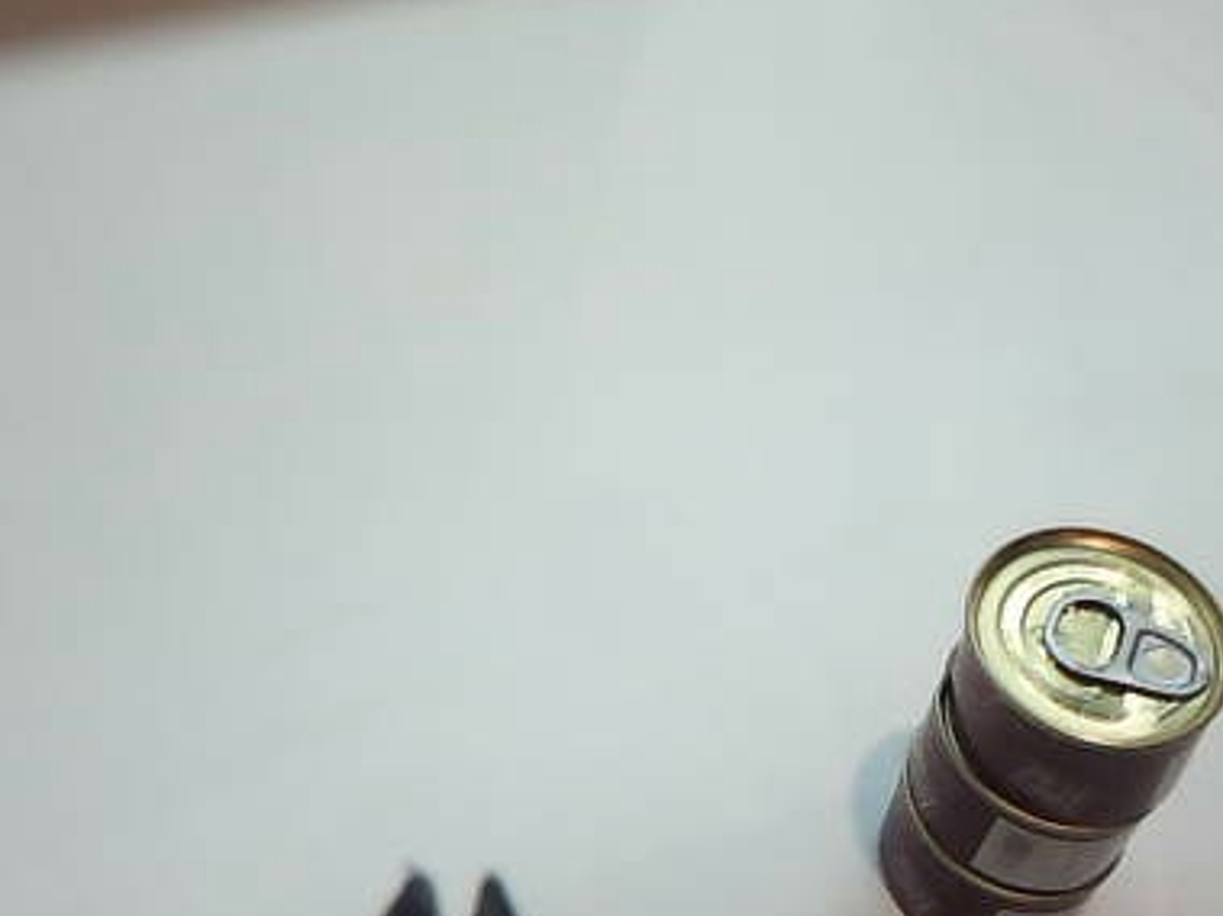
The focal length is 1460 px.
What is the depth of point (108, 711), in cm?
39.9
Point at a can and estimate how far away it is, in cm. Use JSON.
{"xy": [1095, 659], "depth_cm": 30.7}
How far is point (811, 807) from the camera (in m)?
0.39
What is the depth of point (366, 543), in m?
0.45
